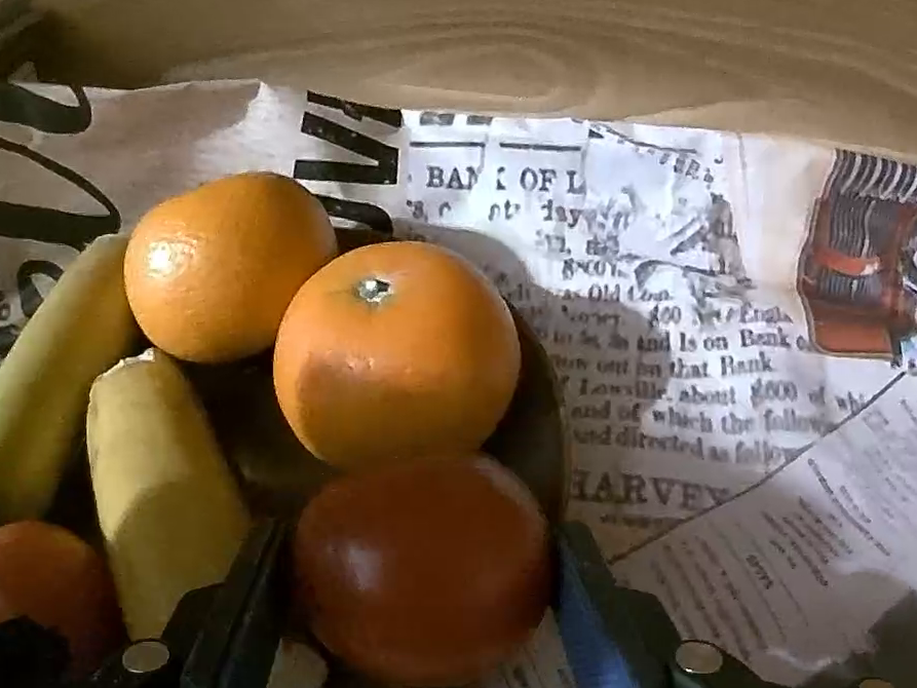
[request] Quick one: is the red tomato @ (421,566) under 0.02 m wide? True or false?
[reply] False
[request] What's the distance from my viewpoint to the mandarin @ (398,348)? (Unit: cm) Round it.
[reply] About 14 cm
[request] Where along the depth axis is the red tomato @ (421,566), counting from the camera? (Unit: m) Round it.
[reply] About 0.10 m
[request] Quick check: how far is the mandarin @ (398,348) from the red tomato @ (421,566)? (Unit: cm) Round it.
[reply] About 6 cm
